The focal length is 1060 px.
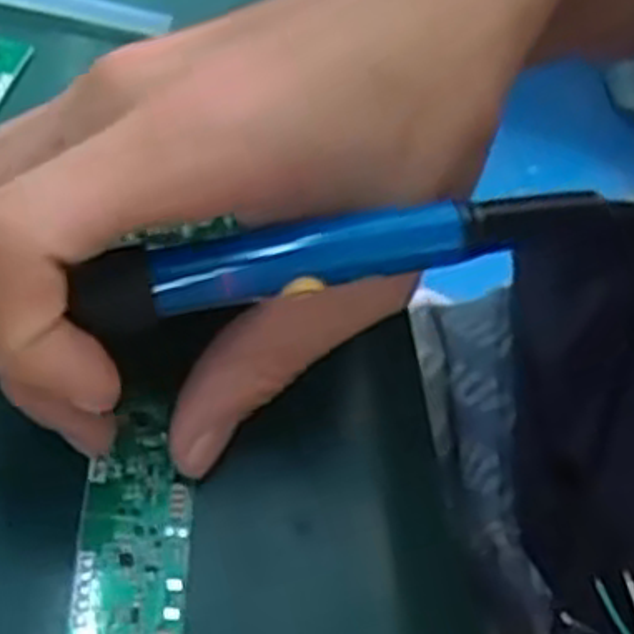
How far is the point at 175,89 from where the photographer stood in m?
0.200

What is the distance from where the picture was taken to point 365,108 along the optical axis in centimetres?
21.8

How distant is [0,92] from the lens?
0.296m

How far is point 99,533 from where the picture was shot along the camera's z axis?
240 millimetres

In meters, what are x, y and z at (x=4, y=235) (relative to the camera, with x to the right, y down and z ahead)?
(-0.054, -0.014, 0.178)

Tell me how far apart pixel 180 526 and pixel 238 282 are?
0.065 m

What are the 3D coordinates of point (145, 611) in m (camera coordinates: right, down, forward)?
(-0.038, 0.064, 0.232)

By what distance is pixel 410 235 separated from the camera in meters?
0.217

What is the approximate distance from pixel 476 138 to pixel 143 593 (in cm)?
12.4

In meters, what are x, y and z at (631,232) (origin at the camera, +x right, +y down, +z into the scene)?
(0.116, -0.032, 0.414)

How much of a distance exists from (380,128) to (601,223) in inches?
8.74

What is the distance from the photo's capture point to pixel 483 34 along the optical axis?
0.788ft

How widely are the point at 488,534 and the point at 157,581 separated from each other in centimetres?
19.3

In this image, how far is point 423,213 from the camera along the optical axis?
21.8 centimetres

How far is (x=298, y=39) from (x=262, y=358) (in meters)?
0.070

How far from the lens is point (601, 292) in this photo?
1.371ft

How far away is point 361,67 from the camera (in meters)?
0.220
